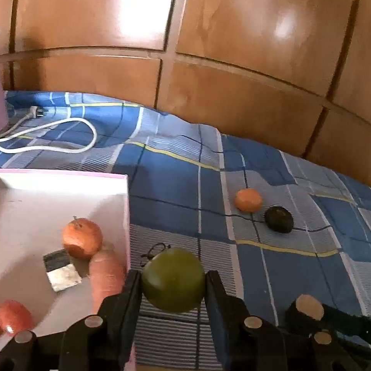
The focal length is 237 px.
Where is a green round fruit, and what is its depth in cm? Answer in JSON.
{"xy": [173, 279], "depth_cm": 10.5}
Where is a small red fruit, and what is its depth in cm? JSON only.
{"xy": [15, 317], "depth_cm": 13.0}
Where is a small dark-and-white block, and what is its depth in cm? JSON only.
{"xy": [61, 270], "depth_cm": 16.6}
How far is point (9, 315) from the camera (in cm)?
12.8
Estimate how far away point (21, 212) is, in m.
0.232
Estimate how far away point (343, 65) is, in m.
0.355
